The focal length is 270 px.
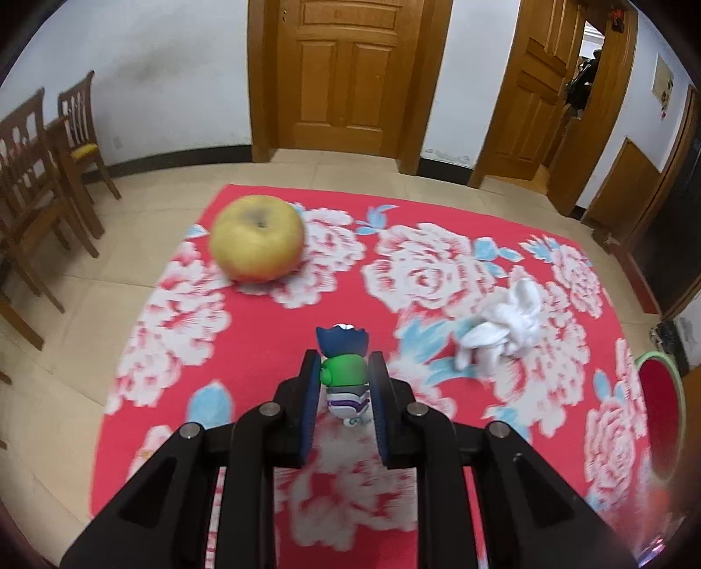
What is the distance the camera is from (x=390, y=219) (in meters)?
0.28

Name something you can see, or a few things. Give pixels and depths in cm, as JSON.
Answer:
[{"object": "red floral tablecloth", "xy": [263, 350], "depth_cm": 17.9}, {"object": "yellow apple", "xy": [259, 239], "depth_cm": 17.3}, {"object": "crumpled white tissue", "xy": [504, 326], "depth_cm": 15.4}]

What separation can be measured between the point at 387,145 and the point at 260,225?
1.62 m

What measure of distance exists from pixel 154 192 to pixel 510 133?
7.816 ft

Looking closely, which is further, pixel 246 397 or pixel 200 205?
pixel 200 205

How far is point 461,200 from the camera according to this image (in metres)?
1.37

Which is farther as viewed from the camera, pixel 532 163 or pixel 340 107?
pixel 532 163

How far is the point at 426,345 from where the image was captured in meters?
0.19

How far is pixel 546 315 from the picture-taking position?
22.0cm

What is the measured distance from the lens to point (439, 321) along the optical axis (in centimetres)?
20.7

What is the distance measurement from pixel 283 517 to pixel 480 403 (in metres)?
0.15

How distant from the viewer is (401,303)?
214 millimetres

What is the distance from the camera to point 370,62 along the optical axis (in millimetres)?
1100

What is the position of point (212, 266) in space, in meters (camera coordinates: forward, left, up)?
(0.224, 0.123, 0.021)

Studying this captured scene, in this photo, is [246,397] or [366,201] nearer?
[246,397]

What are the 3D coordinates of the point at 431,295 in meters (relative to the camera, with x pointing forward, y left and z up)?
(0.223, -0.072, -0.005)

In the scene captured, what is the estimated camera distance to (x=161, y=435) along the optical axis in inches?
5.05

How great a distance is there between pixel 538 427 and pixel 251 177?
1566 millimetres
